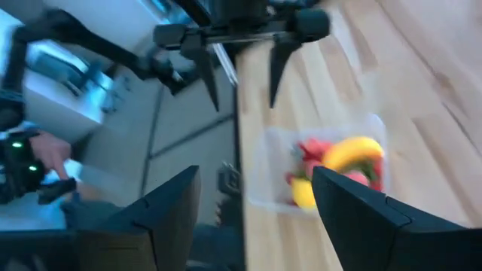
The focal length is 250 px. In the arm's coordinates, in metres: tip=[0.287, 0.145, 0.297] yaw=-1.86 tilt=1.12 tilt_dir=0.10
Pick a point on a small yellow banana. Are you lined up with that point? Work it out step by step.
Small yellow banana: at (358, 149)
Going straight down, the gripper lands at: (400, 263)
Gap right in the image: about 0.000 m
Gap up in the image: about 0.149 m
Image right, in the arm's axes = (cos(yaw), sin(yaw)) = (cos(-1.86), sin(-1.86)) = (-0.285, -0.958)
Image up, in the arm's axes = (-sin(yaw), cos(yaw)) = (0.958, -0.285)
Move = gap right * image right + gap up * image up = 0.000 * (-0.285, -0.958) + 0.149 * (0.958, -0.285) = (0.143, -0.042) m
Target = tip + move = (0.287, 0.145) + (0.143, -0.042) = (0.430, 0.103) m
Distance to move = sqrt(0.143^2 + (-0.042)^2) = 0.149 m
Lined up (within 0.02 m)? 0.149 >= 0.02, so no
